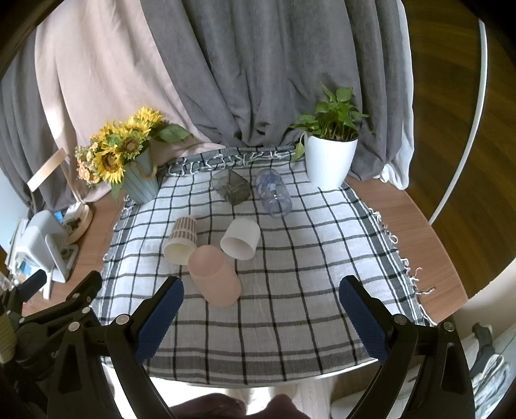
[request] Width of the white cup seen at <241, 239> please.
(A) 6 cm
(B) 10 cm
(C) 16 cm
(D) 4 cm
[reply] A
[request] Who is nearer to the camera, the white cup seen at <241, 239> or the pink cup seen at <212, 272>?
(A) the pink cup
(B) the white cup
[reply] A
